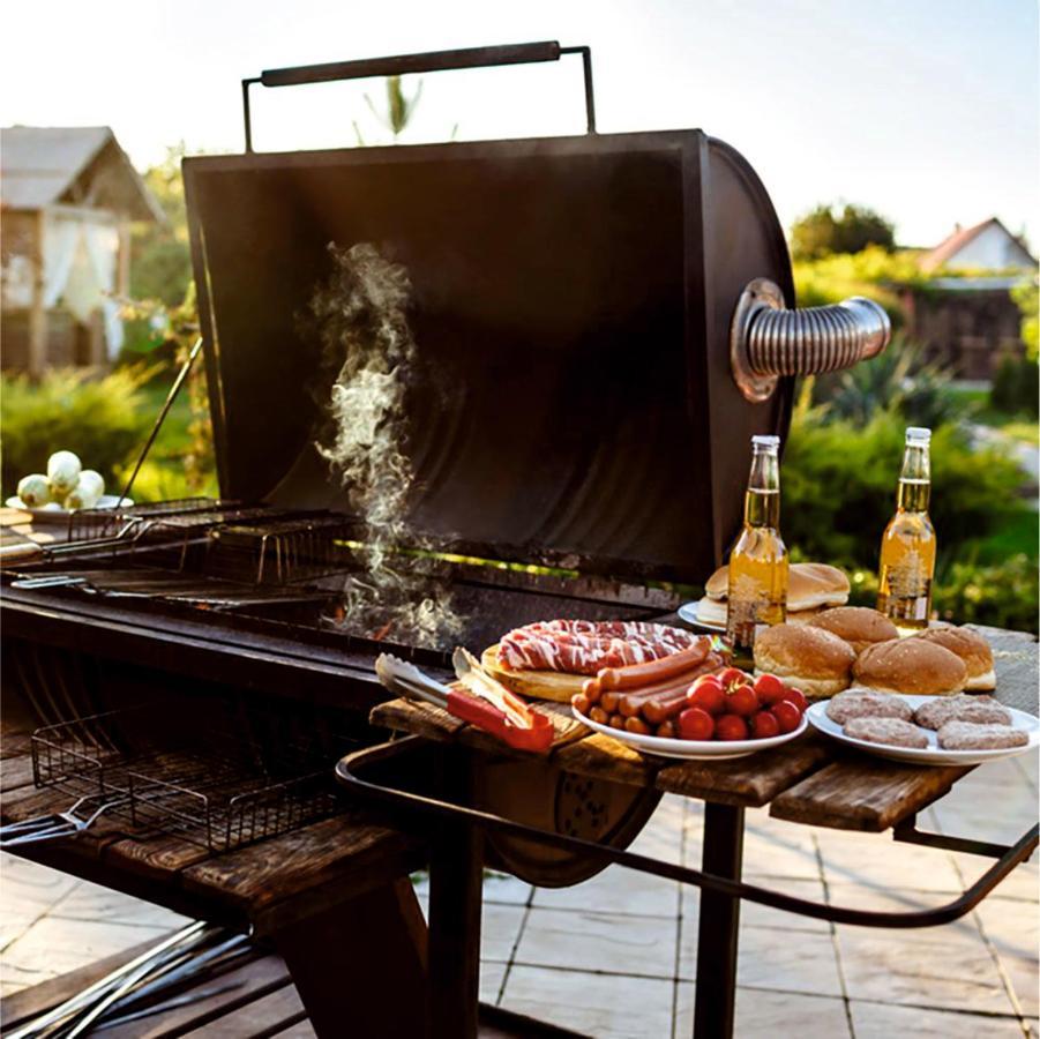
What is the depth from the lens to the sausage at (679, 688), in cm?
171.1
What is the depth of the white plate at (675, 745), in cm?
166.2
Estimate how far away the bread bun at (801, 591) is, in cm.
238.7
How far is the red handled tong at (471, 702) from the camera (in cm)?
182.9
